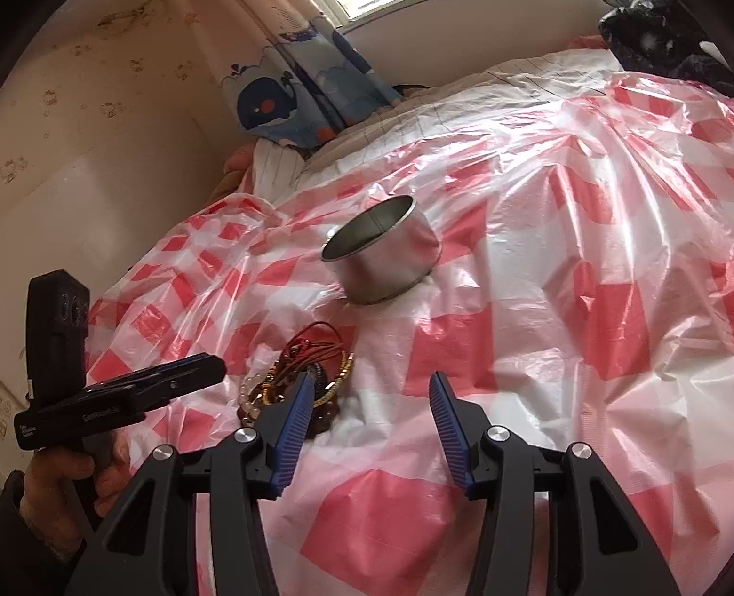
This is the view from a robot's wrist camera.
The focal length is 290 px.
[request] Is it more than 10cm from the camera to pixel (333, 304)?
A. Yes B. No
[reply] A
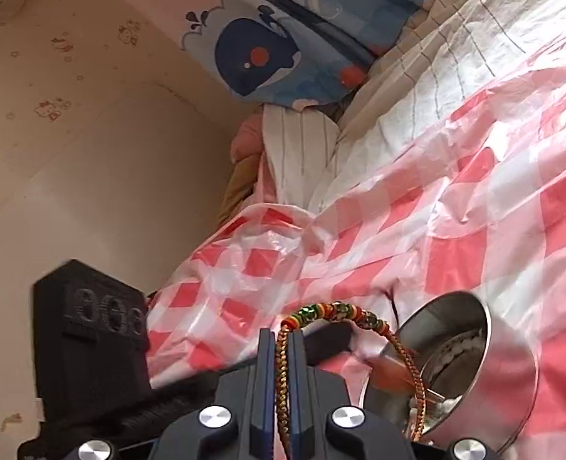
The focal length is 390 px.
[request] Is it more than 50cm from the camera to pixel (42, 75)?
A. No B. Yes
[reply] B
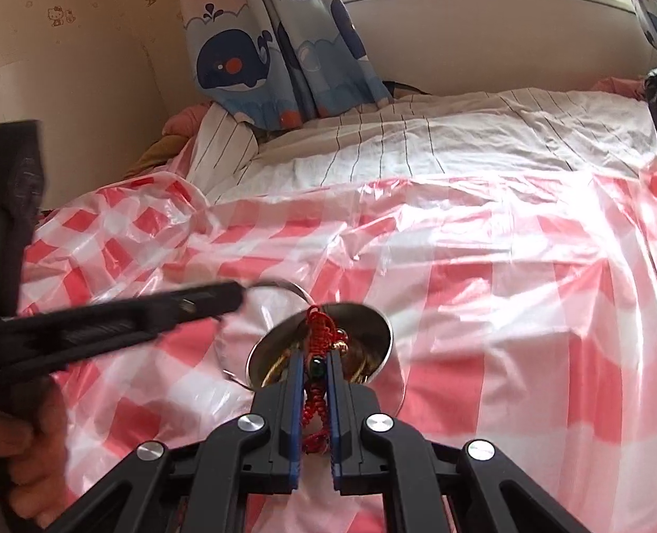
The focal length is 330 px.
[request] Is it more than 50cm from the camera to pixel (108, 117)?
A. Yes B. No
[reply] A
